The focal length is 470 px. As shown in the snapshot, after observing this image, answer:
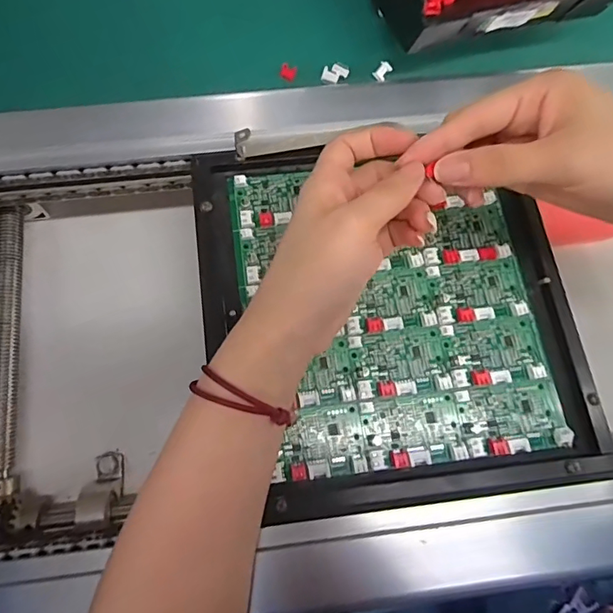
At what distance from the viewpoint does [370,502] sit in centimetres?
27.2

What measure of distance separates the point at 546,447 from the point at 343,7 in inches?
13.03

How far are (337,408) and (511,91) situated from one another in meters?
0.188

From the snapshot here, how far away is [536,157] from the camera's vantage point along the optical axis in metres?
0.212

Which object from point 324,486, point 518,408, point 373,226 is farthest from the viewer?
point 518,408

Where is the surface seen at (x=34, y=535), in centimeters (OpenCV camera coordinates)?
(-16.8, 14.0, 28.9)

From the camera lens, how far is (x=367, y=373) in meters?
0.296

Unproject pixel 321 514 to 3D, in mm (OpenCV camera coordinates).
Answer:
(7, 111, 268)

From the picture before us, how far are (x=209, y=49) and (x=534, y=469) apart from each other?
0.374 m

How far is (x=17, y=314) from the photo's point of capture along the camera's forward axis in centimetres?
33.5

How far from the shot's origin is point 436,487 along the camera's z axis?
277mm

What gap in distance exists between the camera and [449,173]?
0.226m

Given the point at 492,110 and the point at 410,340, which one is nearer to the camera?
the point at 492,110

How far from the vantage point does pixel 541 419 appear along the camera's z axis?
30.2 cm

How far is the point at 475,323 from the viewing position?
1.023ft

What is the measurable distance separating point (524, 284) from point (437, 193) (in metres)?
0.123

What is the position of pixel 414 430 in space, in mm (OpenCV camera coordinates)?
(61, 71, 291)

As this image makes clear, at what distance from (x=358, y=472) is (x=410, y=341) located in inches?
3.31

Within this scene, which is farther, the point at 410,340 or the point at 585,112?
the point at 410,340

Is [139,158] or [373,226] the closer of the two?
[373,226]

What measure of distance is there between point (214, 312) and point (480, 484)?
0.584 feet

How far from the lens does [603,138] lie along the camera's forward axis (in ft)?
0.672

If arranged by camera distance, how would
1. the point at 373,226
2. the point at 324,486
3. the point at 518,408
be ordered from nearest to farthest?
1. the point at 373,226
2. the point at 324,486
3. the point at 518,408
